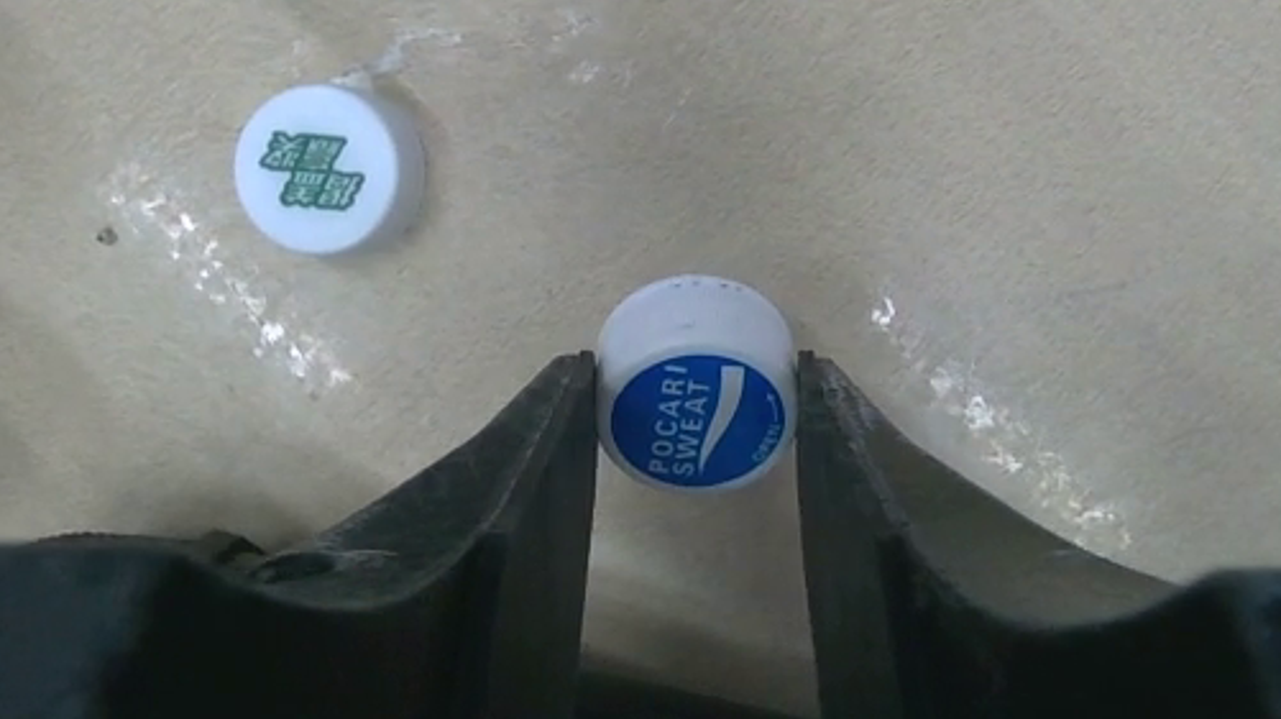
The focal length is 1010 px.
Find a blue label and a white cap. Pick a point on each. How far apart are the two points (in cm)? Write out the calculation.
Blue label: pixel (699, 420), depth ≈ 15.2 cm
White cap: pixel (331, 154), depth ≈ 16.7 cm
Offset across the image ≈ 7.4 cm
Depth offset = 16.7 − 15.2 = 1.5 cm
Distance = √(offset across the image² + depth offset²) = √(7.4² + 1.5²) = 7.6 cm
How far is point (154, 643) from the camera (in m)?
0.037
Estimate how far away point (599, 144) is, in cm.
17.6
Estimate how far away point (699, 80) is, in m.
0.175
